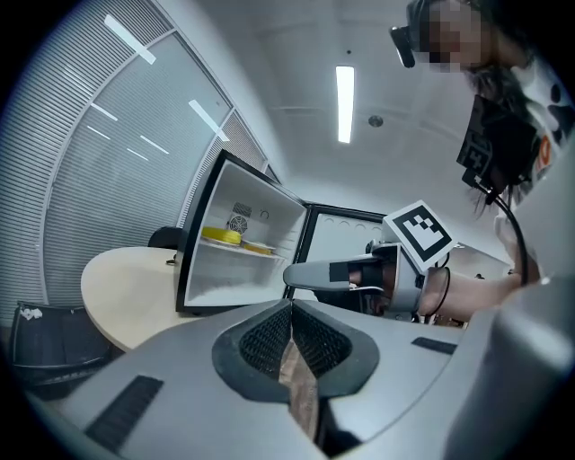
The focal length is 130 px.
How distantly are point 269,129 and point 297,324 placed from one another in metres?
2.696

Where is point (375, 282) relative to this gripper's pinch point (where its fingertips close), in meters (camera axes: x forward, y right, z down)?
(0.002, 0.074, -0.004)

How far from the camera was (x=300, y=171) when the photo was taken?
3.173 m

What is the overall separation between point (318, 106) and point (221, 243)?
8.929 ft

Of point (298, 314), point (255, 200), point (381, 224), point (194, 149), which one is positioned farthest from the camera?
point (194, 149)

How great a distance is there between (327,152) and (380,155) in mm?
1245

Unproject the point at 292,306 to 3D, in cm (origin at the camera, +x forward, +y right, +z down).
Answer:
(9.9, 0.3, 6.1)

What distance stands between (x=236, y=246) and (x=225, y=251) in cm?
12.1

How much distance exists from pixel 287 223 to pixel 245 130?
175.9 cm

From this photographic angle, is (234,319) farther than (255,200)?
No

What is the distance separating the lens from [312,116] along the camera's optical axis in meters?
2.099

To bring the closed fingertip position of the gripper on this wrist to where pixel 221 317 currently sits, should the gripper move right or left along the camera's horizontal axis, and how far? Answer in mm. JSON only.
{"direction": "left", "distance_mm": 51}

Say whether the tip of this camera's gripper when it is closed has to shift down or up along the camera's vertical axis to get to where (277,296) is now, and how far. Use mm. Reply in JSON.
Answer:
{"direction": "down", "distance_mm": 228}

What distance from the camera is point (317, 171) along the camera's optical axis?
9.955 feet

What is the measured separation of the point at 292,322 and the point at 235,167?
38.6cm

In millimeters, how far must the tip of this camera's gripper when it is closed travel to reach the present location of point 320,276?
26

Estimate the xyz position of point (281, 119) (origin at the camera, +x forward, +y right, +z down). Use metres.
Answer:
(2.225, -0.139, -2.168)

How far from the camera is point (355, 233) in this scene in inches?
18.27

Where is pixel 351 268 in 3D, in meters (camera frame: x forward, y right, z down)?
(0.120, 0.060, 0.036)

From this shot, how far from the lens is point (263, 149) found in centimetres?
207.8

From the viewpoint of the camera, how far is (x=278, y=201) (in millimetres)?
559

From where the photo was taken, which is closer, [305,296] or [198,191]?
[198,191]

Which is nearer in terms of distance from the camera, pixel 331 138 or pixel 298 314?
pixel 298 314

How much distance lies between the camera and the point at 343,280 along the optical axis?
113 millimetres

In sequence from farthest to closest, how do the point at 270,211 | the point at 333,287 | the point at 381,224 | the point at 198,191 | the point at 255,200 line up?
the point at 270,211, the point at 255,200, the point at 381,224, the point at 198,191, the point at 333,287

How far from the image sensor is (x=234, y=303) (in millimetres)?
398

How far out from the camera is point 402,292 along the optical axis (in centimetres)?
8.7
